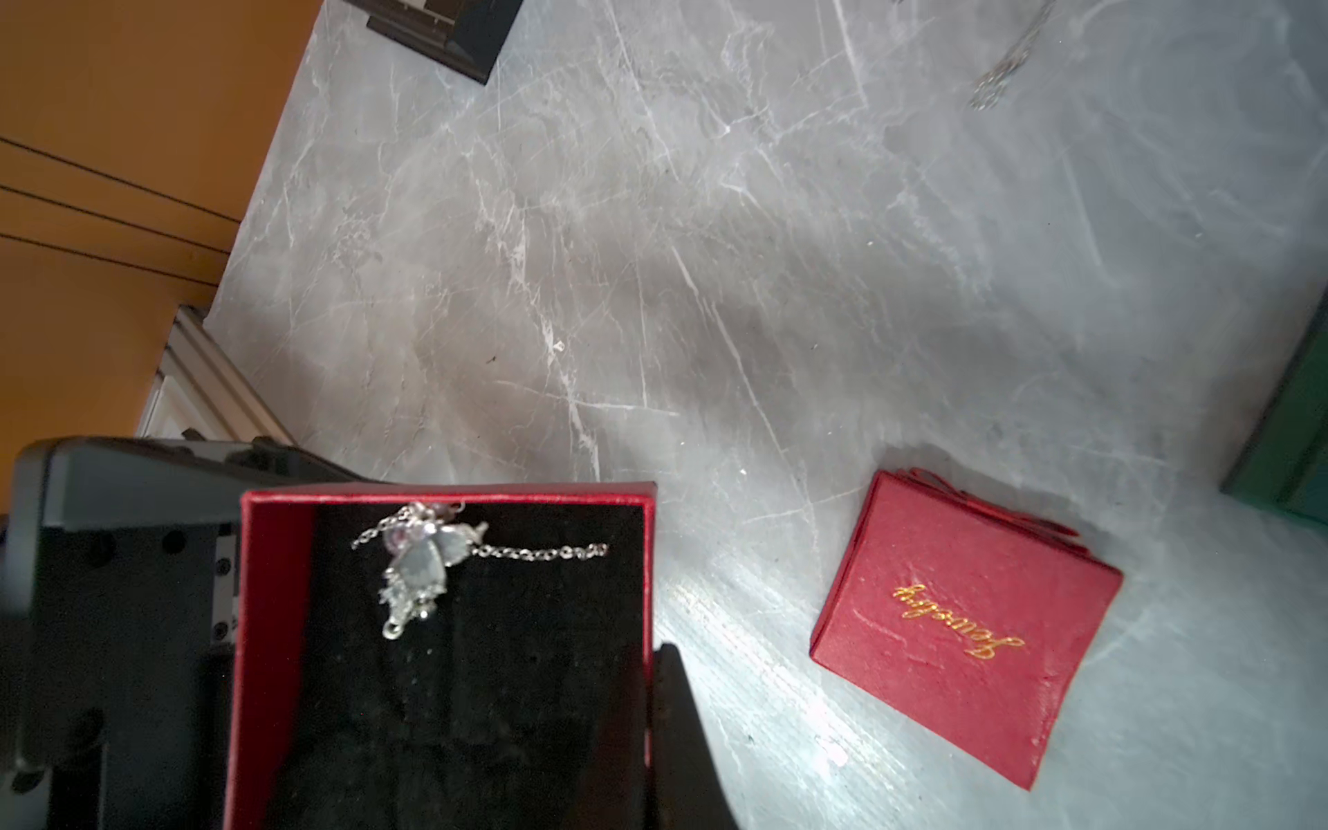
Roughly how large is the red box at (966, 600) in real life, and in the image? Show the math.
Physical size ≈ 8.9 cm
Edges: (914, 719), (1007, 510)
Size in the image = √((1007 − 914)² + (719 − 510)²) = 229 px
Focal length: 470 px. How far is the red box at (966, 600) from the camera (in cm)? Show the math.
Distance = focal length × physical size / size in the image = 470 × 8.9 / 229 = 18.3 cm
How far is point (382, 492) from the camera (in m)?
0.10
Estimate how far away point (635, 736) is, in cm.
7.0
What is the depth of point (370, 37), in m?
0.39
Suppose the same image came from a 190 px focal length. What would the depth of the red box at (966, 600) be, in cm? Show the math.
Distance = focal length × physical size / size in the image = 190 × 8.9 / 229 = 7.4 cm
